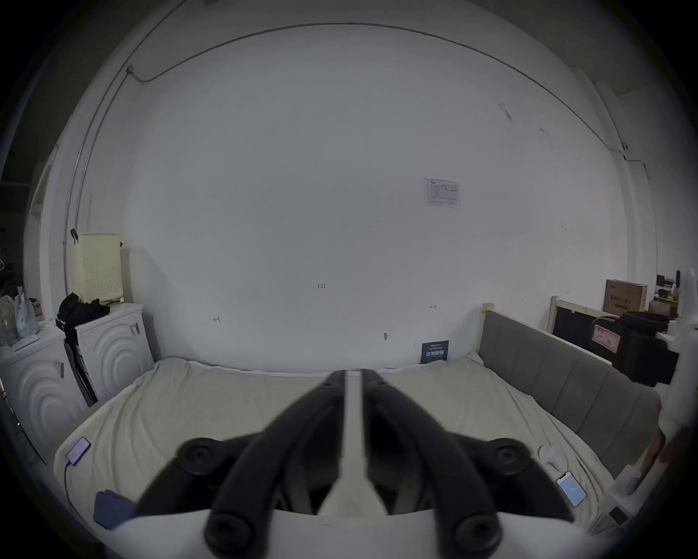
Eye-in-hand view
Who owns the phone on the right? The photo can't show who owns that phone.
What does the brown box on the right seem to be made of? Cardboard
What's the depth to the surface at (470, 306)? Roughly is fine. 111 centimetres.
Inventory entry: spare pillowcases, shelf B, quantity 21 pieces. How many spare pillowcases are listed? The entry lists 21 pieces.
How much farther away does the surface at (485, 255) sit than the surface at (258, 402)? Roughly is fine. 35 centimetres more distance.
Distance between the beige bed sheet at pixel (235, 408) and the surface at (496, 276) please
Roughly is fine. approx 156 centimetres
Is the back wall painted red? No, the back wall is white.
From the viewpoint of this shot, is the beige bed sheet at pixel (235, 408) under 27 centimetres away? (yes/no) No
